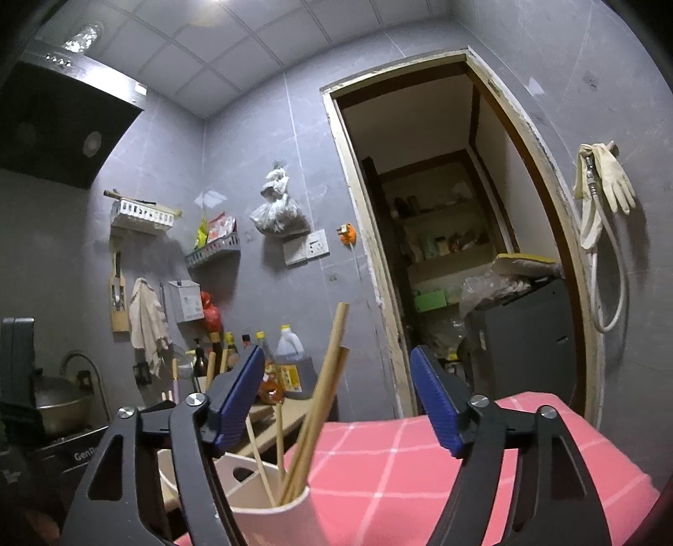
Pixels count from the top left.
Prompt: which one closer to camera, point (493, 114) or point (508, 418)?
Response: point (508, 418)

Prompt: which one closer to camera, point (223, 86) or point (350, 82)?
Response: point (350, 82)

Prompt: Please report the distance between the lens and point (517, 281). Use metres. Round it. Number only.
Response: 1.03

